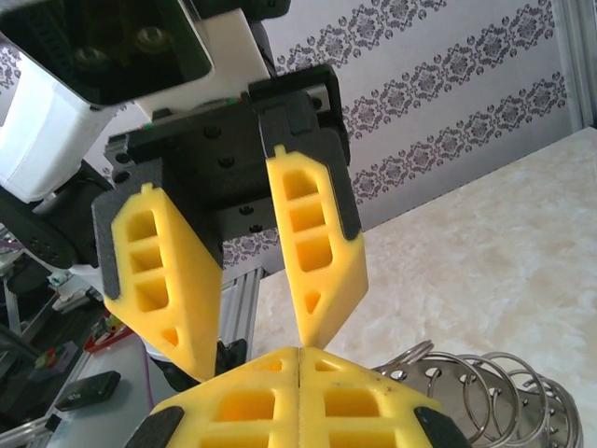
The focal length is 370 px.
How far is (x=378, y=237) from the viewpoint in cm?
73.0

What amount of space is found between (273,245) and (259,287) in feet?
0.337

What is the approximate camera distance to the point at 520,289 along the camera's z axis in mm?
479

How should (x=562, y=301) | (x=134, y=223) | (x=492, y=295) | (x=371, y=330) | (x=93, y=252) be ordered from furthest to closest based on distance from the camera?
(x=371, y=330), (x=492, y=295), (x=562, y=301), (x=93, y=252), (x=134, y=223)

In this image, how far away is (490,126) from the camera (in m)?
0.707

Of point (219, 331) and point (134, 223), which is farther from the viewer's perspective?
point (219, 331)

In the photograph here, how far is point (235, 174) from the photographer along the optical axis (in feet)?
0.508

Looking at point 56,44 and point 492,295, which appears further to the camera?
point 492,295

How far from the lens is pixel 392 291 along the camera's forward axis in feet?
1.957

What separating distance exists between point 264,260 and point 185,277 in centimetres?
74.9

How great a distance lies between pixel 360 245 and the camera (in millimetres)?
112

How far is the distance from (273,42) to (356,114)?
196 mm

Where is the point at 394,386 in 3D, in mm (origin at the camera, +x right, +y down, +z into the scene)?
(18, 30, 70)

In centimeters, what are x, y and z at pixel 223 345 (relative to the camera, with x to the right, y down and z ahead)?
(-13.7, 21.4, 66.5)

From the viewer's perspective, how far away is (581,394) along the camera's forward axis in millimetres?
359

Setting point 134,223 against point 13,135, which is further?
point 13,135

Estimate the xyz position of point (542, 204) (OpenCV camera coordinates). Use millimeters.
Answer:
(383, -36, 571)

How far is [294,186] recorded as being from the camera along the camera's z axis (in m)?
0.124

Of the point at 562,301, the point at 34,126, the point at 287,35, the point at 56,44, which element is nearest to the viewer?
the point at 56,44

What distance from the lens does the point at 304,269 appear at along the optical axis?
0.115 meters

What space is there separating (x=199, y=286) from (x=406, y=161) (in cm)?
67.9

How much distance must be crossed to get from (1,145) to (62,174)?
50mm

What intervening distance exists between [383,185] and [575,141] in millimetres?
343
